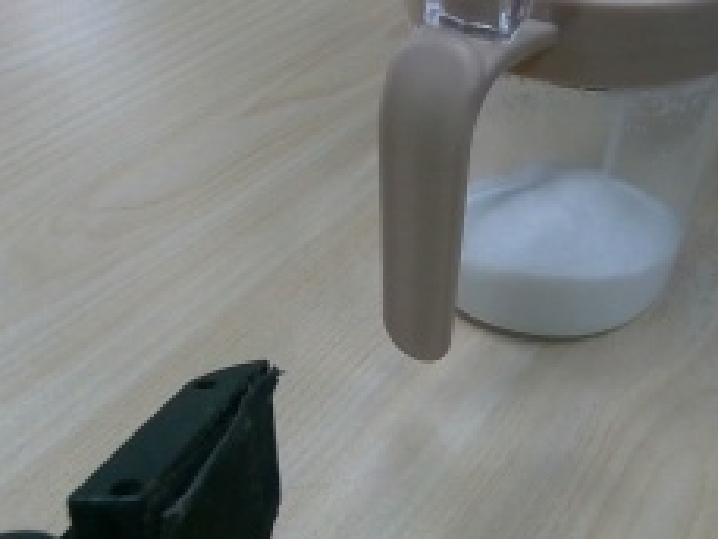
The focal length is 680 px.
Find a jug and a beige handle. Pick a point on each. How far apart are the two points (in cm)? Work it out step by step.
Jug: at (565, 76), depth: about 12.8 cm
Beige handle: at (449, 64), depth: about 11.3 cm
Difference in the image plane: about 2.2 cm
Depth difference = 12.8 - 11.3 = 1.5 cm
Straight-line distance = sqrt(difference in the image plane^2 + depth difference^2) = sqrt(2.2^2 + 1.5^2) = 2.7 cm
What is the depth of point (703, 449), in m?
0.170
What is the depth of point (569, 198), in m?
0.158
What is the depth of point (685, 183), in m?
0.166
